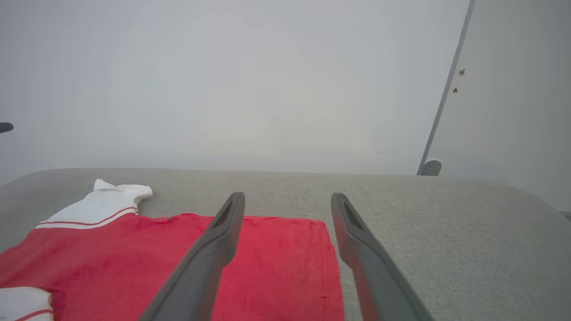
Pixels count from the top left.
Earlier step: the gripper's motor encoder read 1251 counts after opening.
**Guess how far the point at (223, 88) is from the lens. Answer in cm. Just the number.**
48.8

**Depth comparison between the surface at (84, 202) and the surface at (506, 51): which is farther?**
surface at (506, 51)

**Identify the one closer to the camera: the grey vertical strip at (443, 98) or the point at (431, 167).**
grey vertical strip

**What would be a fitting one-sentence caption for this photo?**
A robot gripper hovers over a red and white garment spread on a grey surface.

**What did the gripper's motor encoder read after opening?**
The encoder read 1251 counts.

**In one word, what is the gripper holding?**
Nothing

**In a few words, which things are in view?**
Gripper fingers, red and white cloth, grey surface, pale background

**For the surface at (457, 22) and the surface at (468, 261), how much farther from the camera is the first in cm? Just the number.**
14.0

